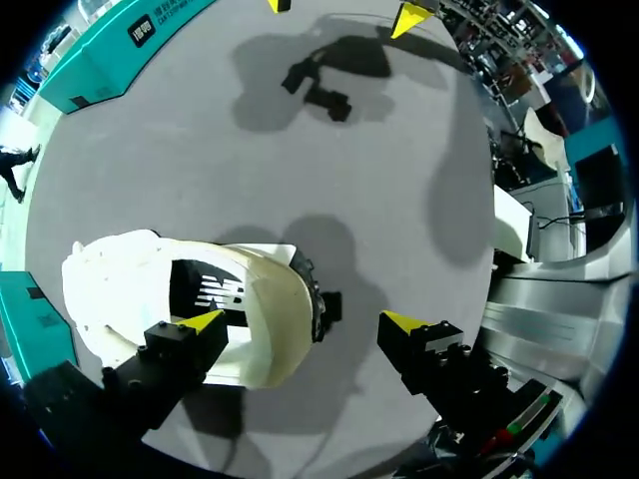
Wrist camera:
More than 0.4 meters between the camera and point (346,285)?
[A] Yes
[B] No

[B] No

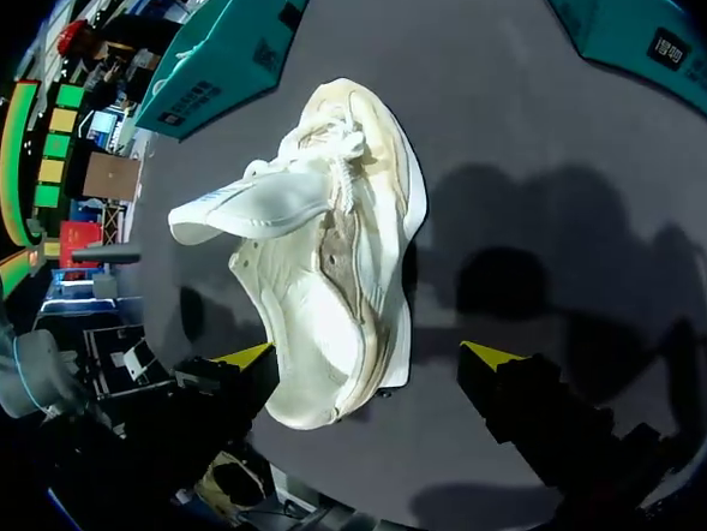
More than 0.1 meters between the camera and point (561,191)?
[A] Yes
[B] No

[A] Yes

